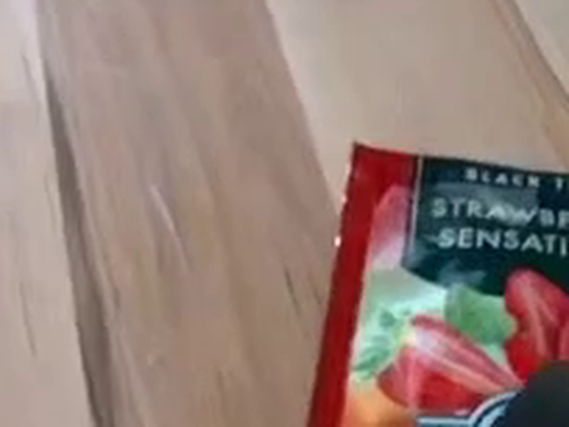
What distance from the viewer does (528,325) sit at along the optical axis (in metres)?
0.141

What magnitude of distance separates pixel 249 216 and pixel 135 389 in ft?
0.119

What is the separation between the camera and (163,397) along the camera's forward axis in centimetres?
14.4

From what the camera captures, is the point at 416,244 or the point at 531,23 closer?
the point at 416,244

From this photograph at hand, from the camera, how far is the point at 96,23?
19.7cm

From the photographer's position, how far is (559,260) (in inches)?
5.84

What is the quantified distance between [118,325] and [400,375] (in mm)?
46

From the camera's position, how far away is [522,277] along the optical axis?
147 millimetres

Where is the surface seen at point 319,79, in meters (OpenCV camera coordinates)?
(0.008, -0.026, 0.184)

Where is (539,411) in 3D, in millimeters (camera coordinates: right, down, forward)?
(25, 20, 86)

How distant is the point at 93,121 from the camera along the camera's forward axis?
180 mm

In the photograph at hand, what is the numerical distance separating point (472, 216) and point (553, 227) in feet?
0.047

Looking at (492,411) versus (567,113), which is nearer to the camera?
(492,411)

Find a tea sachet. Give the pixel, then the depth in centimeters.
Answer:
[534, 316], 14.2 centimeters

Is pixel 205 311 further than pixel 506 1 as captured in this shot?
No

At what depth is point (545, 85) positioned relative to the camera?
18.0 cm

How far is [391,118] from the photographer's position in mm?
177

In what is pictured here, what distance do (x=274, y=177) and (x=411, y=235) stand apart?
2.9 centimetres
